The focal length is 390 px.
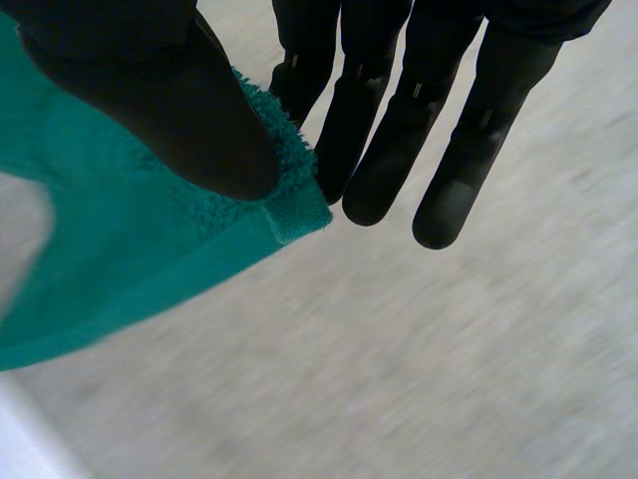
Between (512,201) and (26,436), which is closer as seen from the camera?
(26,436)

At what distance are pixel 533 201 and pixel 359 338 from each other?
353 mm

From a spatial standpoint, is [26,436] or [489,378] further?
[489,378]

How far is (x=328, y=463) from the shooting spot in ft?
1.76

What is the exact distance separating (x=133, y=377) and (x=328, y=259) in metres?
0.32

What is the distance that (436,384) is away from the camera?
1.845ft

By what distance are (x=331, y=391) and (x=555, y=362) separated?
1.110 feet

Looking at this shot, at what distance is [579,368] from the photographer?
1.907ft

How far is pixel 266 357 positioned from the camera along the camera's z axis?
55.3 centimetres

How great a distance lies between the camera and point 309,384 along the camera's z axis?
551 mm

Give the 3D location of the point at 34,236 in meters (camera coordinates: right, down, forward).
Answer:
(-0.404, 0.000, 0.559)

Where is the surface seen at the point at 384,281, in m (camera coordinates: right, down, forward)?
(0.102, 0.067, 0.582)

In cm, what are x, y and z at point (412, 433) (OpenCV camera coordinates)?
(13.6, 27.7, 54.9)

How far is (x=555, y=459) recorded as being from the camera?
556mm

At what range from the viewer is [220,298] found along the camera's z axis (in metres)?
0.56

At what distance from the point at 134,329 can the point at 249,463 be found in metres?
0.24

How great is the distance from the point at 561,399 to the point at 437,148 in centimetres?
41.9

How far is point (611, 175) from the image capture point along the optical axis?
0.64 metres

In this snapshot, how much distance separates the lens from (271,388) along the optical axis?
1.793 ft

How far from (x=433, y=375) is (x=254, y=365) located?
256mm
